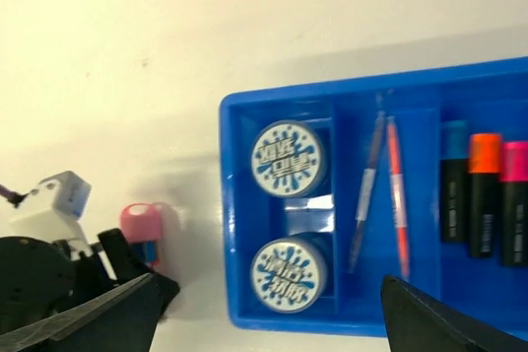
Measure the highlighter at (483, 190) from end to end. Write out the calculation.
Actual size ≈ 10.4 cm
Endpoints: (481, 258), (486, 133)
Size in pixels = √((486 − 481)² + (258 − 133)²) = 125 px
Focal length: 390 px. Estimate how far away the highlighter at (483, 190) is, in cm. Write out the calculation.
Distance from the camera = focal length × actual size / size in pixels = 390 × 10.4 / 125 = 32.4 cm
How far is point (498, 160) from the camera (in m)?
0.32
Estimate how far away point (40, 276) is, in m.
0.24
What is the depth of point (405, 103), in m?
0.32
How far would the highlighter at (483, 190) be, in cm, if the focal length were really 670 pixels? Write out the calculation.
Distance from the camera = focal length × actual size / size in pixels = 670 × 10.4 / 125 = 55.7 cm
